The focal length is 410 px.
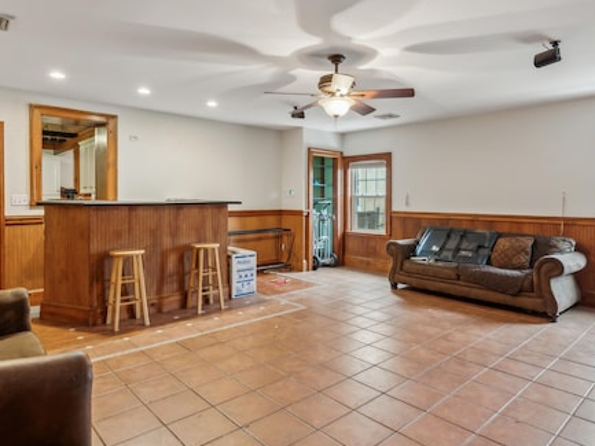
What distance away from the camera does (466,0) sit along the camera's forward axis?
235 centimetres

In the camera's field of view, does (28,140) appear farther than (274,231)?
No

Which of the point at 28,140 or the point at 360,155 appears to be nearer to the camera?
the point at 28,140

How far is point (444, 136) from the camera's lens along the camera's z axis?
603 centimetres

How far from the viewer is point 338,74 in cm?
345

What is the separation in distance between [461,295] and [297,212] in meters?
3.07

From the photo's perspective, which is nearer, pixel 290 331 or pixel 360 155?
pixel 290 331

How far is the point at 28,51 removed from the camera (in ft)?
11.0

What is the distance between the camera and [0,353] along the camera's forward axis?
2.16 meters

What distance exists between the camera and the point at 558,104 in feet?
15.9

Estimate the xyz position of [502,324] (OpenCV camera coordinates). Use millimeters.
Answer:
(2038, 1003, 4065)

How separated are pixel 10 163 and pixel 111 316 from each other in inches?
86.0

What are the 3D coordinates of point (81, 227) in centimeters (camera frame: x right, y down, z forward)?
(-208, 3, 400)

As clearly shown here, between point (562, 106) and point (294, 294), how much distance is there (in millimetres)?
4033

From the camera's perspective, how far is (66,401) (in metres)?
1.44

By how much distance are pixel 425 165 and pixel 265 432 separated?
5.00m

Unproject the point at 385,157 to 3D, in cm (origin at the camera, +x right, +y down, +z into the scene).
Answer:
(148, -112, 679)

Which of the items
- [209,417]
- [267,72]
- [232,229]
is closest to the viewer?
[209,417]

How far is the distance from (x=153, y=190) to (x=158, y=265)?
1.65 m

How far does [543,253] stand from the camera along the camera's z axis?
467 cm

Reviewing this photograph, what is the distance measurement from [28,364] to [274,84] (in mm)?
3509

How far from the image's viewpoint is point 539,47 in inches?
121

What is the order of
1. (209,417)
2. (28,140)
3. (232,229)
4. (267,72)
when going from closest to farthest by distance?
1. (209,417)
2. (267,72)
3. (28,140)
4. (232,229)
